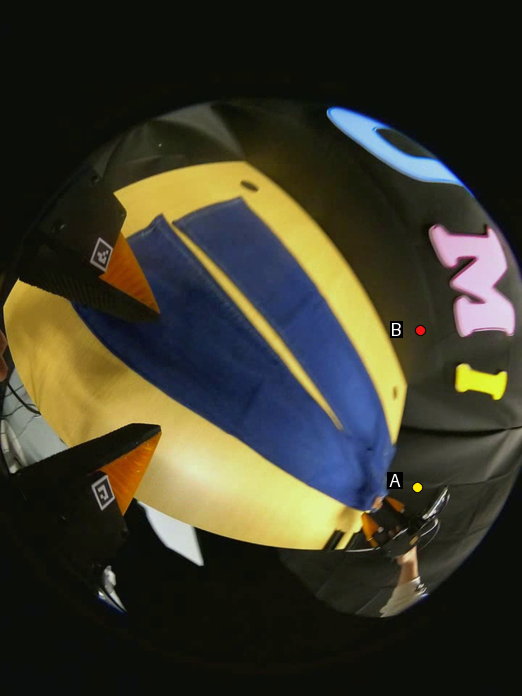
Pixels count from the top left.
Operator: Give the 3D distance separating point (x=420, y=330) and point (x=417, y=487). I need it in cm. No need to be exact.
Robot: Somewhere around 66 cm.
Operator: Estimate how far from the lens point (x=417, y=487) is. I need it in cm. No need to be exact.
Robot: Roughly 61 cm from the viewpoint.
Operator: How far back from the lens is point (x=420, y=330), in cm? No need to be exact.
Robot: 53 cm.
